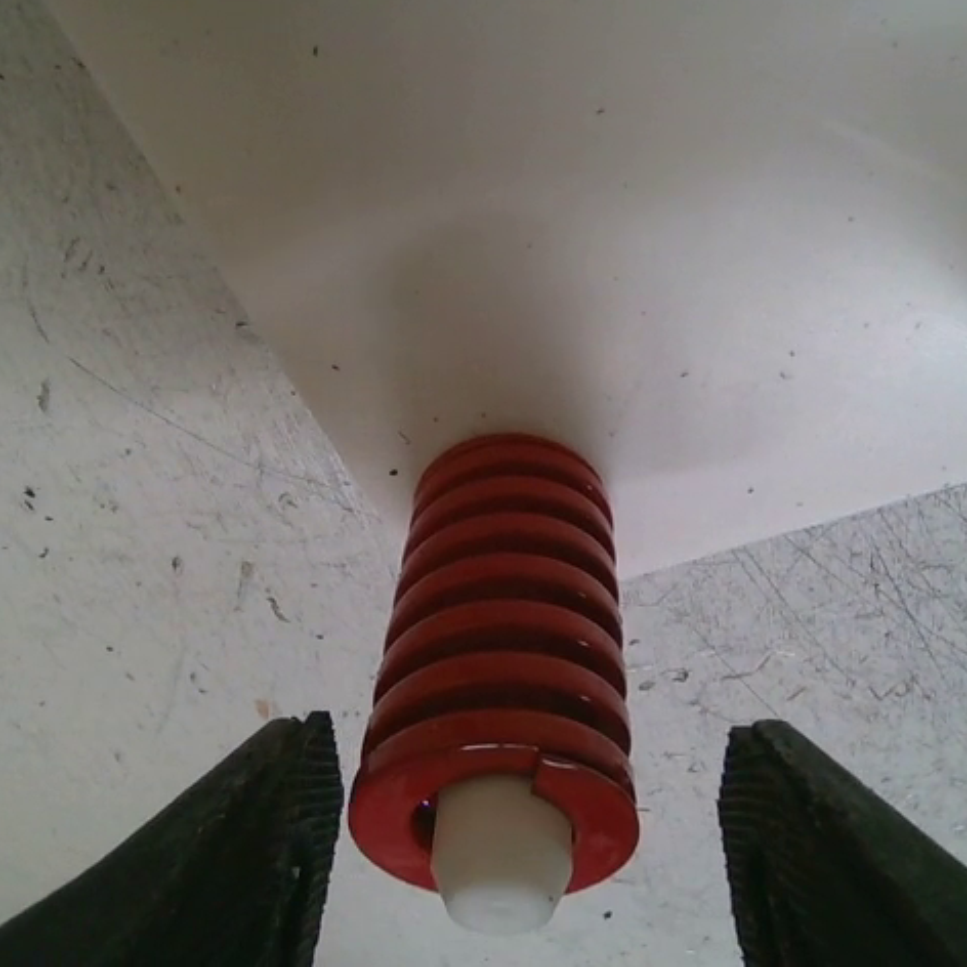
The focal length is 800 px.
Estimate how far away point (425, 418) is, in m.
0.113
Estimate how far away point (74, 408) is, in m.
0.128
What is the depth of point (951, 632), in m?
0.157
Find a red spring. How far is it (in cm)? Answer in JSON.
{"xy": [505, 668], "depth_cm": 8.0}
